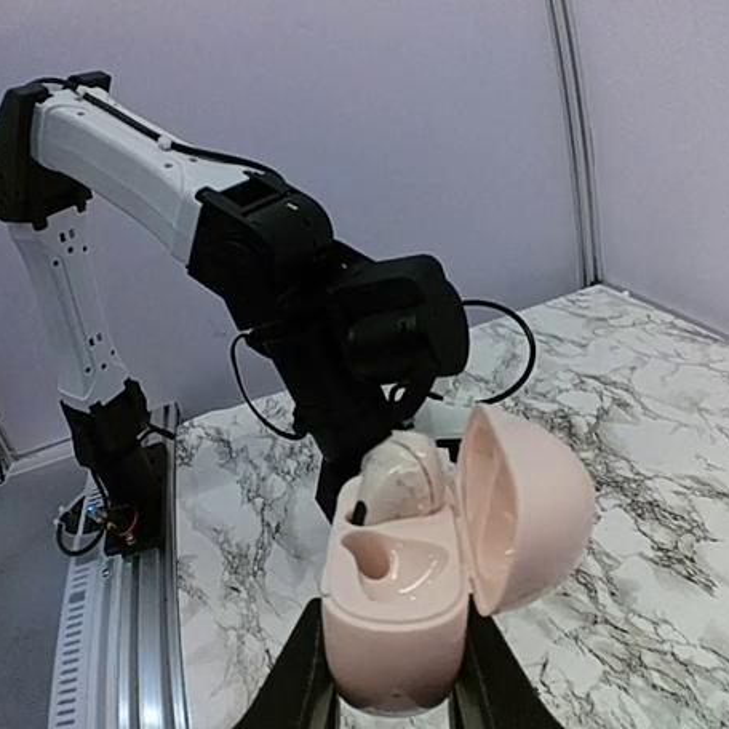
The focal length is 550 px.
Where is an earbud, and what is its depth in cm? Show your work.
Location: (400, 472)
Opposite edges: (362, 478), (443, 478)
Apparent size = 443 - 362 = 81 px
Actual size ≈ 1.4 cm
Depth = focal length × actual size / apparent size = 550 × 1.4 / 81 = 9.5 cm
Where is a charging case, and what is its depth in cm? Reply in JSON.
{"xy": [507, 537], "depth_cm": 7.2}
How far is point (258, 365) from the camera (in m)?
0.803
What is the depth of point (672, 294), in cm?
76.4
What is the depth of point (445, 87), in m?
0.764
